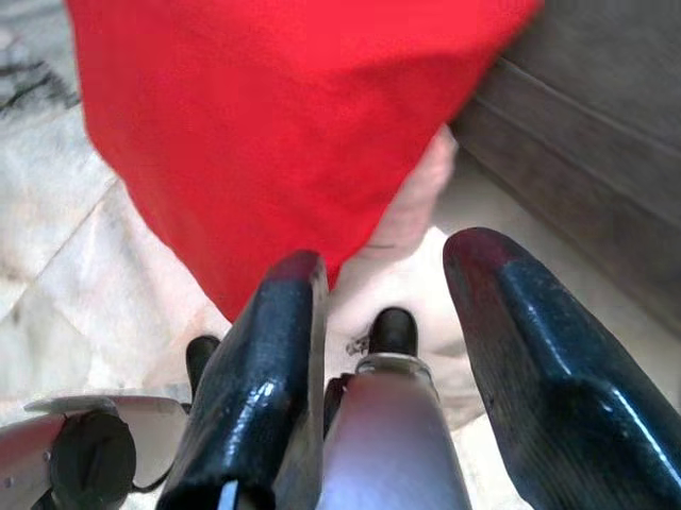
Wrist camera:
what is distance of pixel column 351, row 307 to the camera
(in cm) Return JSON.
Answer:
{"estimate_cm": 65.3}
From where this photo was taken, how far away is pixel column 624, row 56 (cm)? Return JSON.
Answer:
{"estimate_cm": 22.8}
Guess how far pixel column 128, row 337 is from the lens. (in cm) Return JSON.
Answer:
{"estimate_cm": 71.2}
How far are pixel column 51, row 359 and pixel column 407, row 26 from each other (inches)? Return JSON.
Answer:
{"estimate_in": 31.7}
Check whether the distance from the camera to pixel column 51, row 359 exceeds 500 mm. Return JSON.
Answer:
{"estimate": true}
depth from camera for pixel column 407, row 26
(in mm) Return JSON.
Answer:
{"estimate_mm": 222}
